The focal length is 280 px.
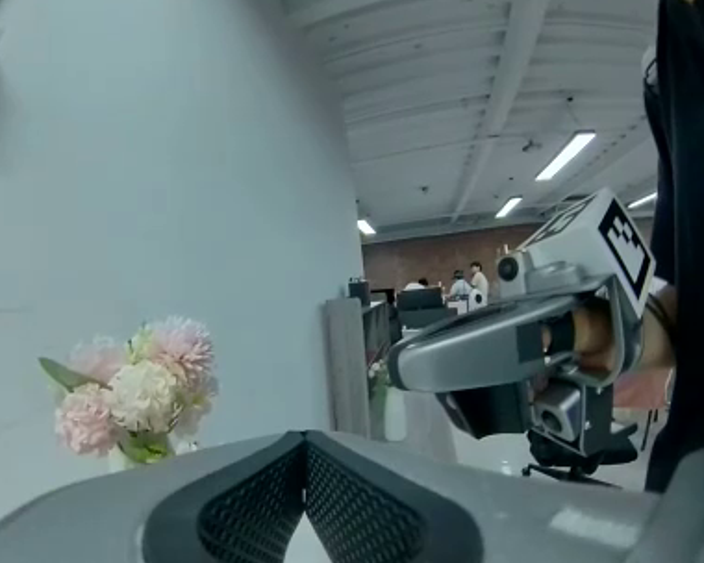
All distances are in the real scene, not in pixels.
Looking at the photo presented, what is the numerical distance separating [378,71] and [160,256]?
203.2 centimetres

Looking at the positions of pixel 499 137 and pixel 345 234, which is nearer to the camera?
pixel 345 234

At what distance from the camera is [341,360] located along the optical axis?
981 millimetres

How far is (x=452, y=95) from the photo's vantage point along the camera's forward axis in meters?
2.063

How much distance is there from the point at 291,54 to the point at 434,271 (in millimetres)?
4152

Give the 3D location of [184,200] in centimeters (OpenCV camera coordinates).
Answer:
(-29.3, -14.9, 43.5)

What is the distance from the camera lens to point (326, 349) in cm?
104.1

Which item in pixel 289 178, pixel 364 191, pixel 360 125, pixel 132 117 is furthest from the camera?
pixel 364 191

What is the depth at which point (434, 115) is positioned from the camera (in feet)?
7.650

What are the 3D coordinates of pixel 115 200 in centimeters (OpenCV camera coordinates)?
(-32.2, -11.9, 30.1)

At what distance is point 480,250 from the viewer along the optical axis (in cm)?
476.3

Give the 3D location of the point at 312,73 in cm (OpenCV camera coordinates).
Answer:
(-18.5, -114.0, 132.9)

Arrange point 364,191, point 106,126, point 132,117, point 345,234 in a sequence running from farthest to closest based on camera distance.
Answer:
point 364,191
point 345,234
point 132,117
point 106,126

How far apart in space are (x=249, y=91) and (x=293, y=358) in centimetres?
78.7

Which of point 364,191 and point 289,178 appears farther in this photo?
point 364,191

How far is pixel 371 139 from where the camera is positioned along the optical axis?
263.1cm

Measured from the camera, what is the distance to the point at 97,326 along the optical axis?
25.8cm

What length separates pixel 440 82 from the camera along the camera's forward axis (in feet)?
6.213

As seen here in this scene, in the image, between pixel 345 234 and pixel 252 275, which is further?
pixel 345 234

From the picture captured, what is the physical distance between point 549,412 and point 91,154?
1.803 ft

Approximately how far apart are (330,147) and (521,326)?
156.3 centimetres

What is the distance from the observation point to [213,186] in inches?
20.52

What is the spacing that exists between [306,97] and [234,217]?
3.122 feet
